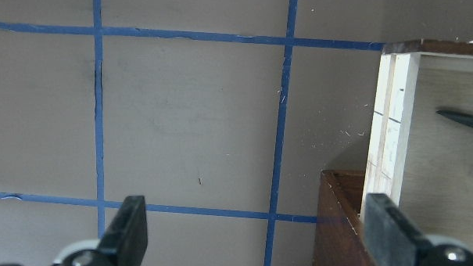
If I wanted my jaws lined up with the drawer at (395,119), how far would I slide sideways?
Right by 12.3 cm.
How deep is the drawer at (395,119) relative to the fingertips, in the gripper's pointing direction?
About 15.1 cm.
